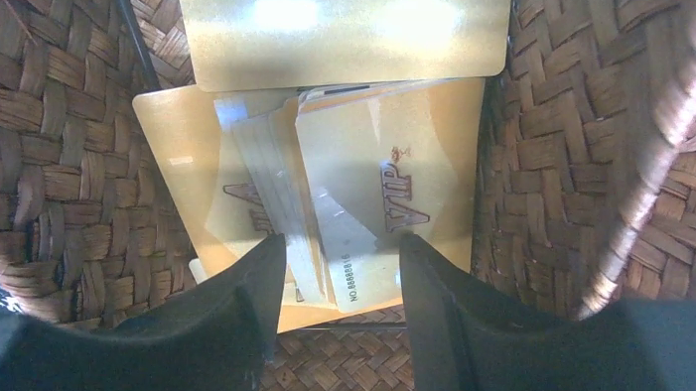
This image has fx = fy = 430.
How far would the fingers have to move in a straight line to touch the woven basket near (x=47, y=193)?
~8.4 cm.
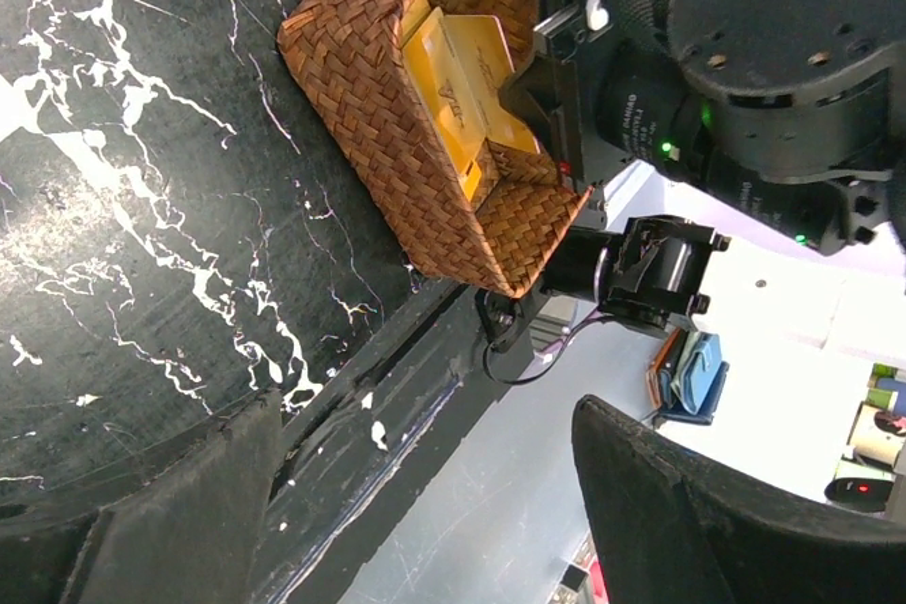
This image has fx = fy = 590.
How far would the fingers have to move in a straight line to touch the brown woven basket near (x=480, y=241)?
~19.2 cm.
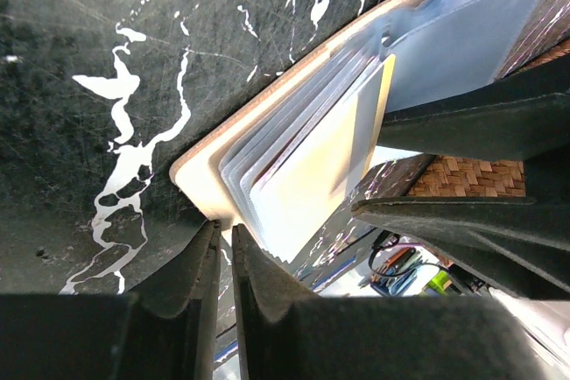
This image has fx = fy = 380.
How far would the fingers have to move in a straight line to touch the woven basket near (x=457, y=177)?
~27.0 cm.
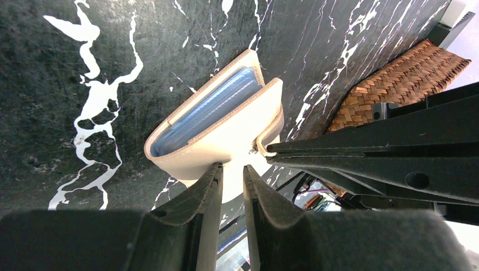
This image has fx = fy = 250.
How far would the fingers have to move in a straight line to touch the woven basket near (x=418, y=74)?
~34.2 cm.
